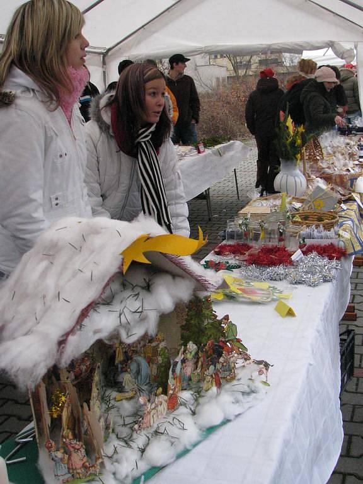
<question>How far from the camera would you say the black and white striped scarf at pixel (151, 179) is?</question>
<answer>approx. 3.75 meters</answer>
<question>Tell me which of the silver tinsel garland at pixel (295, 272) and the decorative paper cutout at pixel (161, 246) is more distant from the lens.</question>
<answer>the silver tinsel garland</answer>
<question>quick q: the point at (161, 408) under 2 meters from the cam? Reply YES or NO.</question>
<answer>NO</answer>
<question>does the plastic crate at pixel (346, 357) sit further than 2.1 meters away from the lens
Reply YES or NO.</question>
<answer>YES</answer>
